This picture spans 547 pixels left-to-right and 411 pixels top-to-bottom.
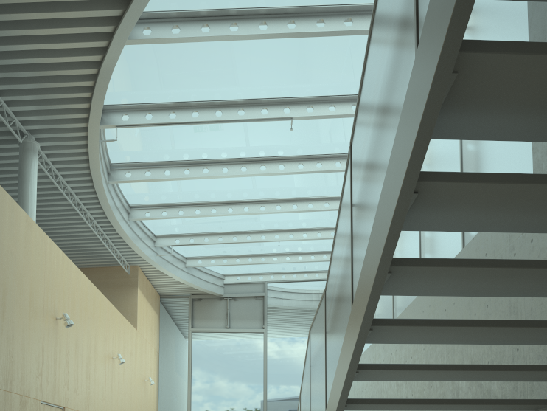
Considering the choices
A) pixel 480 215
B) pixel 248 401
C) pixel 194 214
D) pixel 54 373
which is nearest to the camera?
pixel 480 215

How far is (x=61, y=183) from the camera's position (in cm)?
959

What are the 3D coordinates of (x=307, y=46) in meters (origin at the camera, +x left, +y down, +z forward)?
(-0.39, -1.71, 8.04)

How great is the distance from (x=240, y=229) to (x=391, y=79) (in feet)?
36.3

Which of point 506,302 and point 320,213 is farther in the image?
point 320,213

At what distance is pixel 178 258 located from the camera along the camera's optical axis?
14984 millimetres

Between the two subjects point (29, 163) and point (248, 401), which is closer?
point (29, 163)

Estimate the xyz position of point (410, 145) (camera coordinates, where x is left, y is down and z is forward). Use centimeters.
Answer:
(-45, -19, 222)

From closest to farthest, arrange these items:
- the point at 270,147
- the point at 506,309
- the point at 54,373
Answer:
the point at 506,309 → the point at 54,373 → the point at 270,147

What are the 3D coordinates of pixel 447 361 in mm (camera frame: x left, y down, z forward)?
(-1902, 1628, 6666)

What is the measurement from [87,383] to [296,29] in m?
5.66

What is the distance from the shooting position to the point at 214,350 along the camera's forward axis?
1624cm

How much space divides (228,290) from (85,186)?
741 cm

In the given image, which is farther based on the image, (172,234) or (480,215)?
(172,234)

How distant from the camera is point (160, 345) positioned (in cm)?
1626

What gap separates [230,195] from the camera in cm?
1196

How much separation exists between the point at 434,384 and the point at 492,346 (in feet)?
6.08

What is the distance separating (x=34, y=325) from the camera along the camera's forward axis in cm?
737

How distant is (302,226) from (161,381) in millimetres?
5734

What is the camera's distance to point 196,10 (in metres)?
7.36

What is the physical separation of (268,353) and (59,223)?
22.9ft

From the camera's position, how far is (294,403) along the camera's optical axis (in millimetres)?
15735

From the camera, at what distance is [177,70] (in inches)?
327
